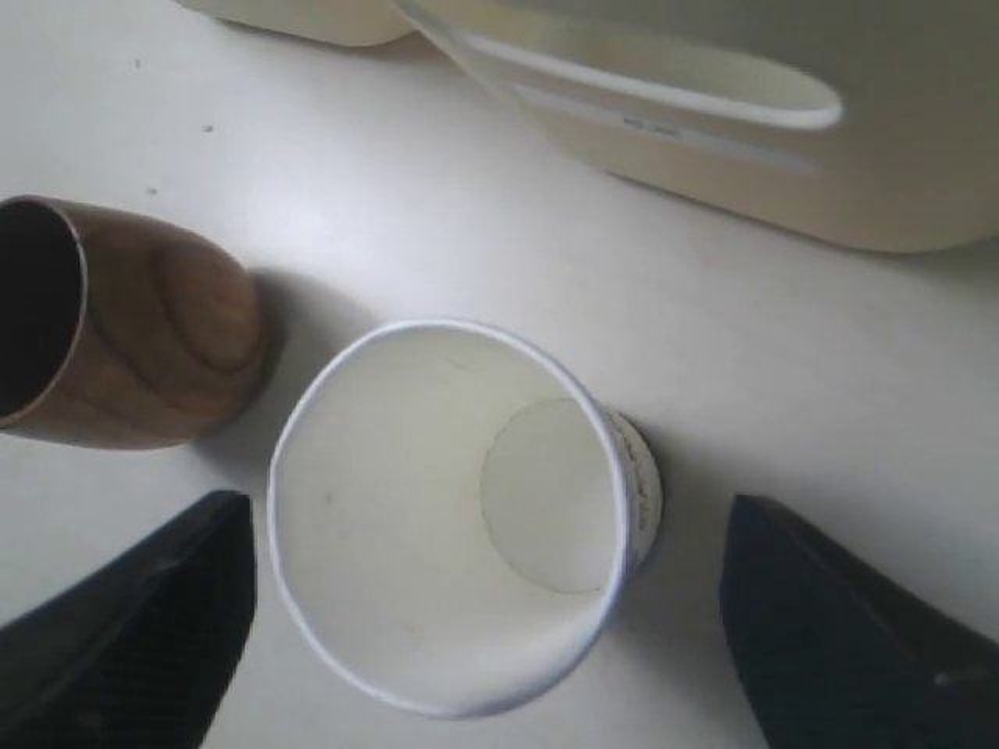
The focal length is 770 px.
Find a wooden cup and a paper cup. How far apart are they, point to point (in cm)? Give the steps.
Wooden cup: pixel (133, 336), depth ≈ 21.1 cm
Paper cup: pixel (465, 511), depth ≈ 22.3 cm
Difference in the image plane ≈ 10.3 cm
Depth difference = 22.3 - 21.1 = 1.2 cm
Straight-line distance = √(difference in the image plane² + depth difference²) = √(10.3² + 1.2²) = 10.4 cm
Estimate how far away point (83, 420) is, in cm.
21.1
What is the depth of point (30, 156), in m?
0.352
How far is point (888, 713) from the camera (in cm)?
7.6
